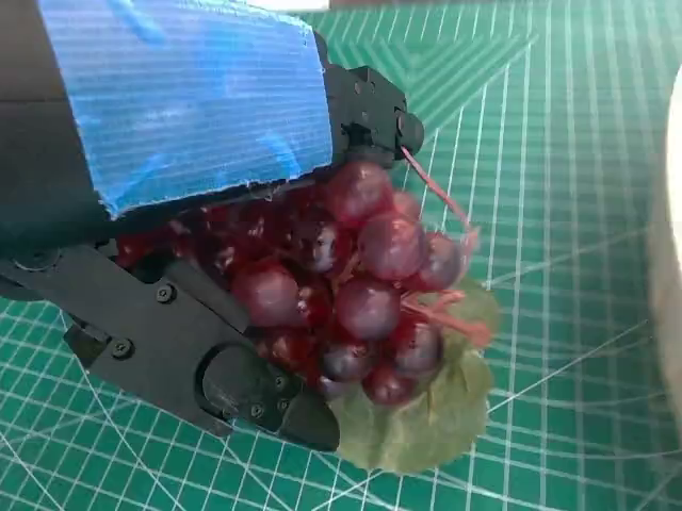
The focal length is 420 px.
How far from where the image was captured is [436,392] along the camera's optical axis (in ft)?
0.391

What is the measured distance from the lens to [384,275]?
10.5 centimetres

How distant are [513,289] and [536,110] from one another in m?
0.100

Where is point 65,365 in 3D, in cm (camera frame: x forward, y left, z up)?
(16.4, 10.8, -4.3)

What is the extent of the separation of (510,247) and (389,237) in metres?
0.077

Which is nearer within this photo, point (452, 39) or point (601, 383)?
point (601, 383)

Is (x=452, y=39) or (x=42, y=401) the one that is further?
(x=452, y=39)

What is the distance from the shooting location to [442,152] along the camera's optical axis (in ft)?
0.628

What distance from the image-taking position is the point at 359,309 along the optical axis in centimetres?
10.5

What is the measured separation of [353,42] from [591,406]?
0.233m

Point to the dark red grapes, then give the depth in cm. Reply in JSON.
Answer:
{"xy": [362, 289], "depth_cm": 10.6}

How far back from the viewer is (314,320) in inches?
4.35

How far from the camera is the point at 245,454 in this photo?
0.134 m

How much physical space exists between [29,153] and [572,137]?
0.199 meters

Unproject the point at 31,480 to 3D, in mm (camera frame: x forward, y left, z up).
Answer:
(141, 105, -76)

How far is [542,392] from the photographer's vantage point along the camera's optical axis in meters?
0.128

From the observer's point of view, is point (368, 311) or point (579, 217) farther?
point (579, 217)

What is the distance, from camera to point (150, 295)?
0.249ft
